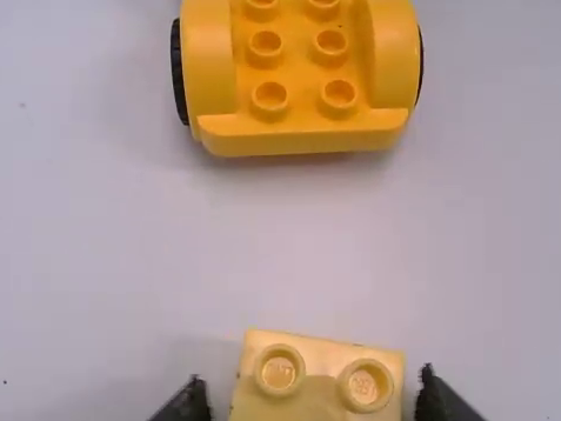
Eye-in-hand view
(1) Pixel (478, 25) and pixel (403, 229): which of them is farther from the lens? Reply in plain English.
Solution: That's pixel (478, 25).
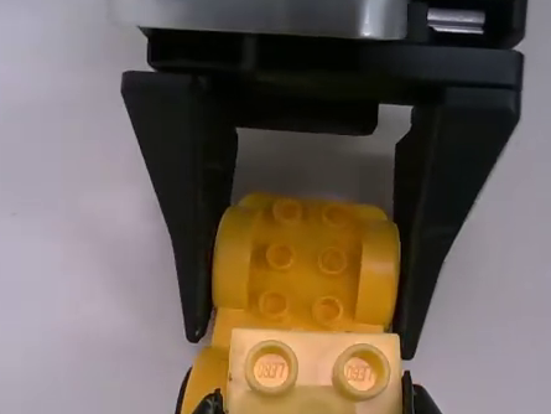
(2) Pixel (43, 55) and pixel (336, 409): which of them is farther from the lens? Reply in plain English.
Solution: That's pixel (43, 55).
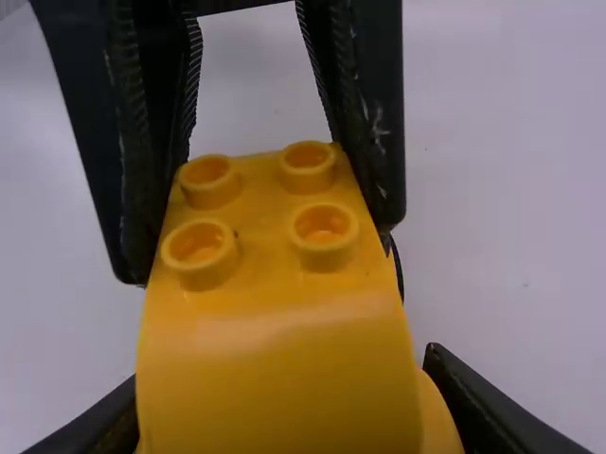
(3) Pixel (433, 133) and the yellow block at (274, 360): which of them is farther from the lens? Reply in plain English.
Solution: That's pixel (433, 133).
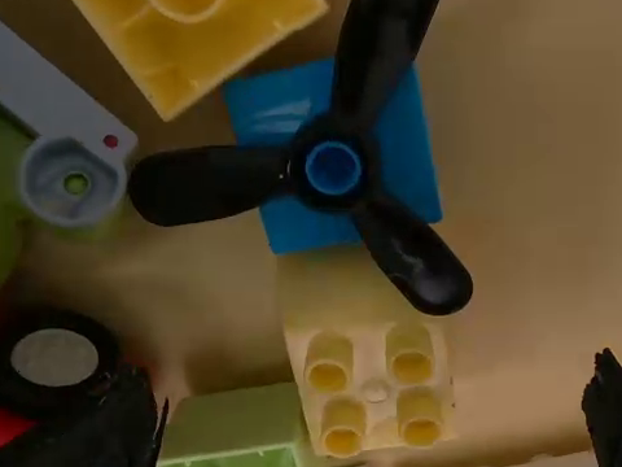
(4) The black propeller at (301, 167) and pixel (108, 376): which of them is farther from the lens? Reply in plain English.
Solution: That's pixel (108, 376).
